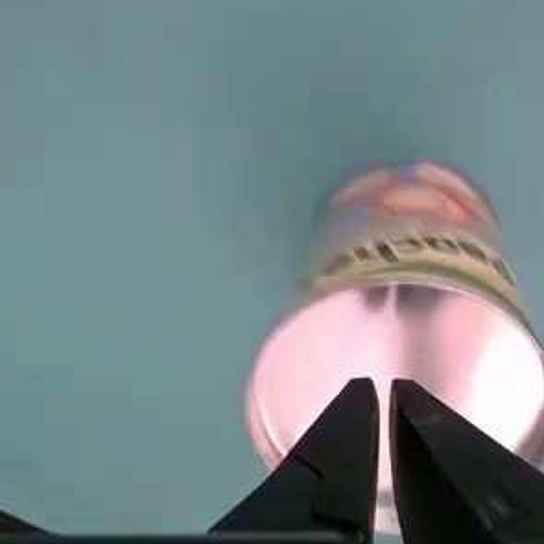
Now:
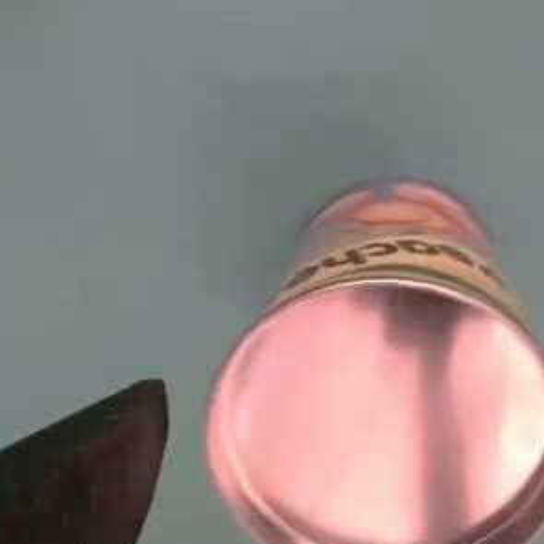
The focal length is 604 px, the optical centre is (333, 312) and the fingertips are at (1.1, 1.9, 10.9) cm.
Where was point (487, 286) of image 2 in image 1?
[500, 285]
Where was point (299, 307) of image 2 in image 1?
[337, 300]
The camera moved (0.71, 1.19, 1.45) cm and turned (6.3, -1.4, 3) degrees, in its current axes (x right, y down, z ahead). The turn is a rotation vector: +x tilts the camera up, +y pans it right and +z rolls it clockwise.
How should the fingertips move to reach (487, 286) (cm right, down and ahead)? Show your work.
In image 1: (500, 285)
Lens distortion: small
With the camera's turn undone = (500, 285) rotated by (-6.3, 1.4, -3) degrees = (516, 342)
Disparity in y = 342 - 286 = 56 px
Pixels from centre = 342 - 312 = 30 px
Depth = (focal length * move down - pixels from centre * move ahead) / disparity = (604 * 1.19 - 30 * 1.45) / 56 = (718.76 - 43.5) / 56 = 675.26 / 56 = 12.1 cm
Right of the camera = (x - centre x) * depth / focal length = (487 - 333) * 12.1 / 604 = 3.1 cm
Down from the camera = (y - centre y) * depth / focal length = (286 - 312) * 12.1 / 604 = -0.5 cm
From the fingertips = (right, down, depth) - fingertips = (3.1, -0.5, 12.1) - (1.1, 1.9, 10.9) = (2.0, -2.4, 1.2) cm
Between the fingers? no
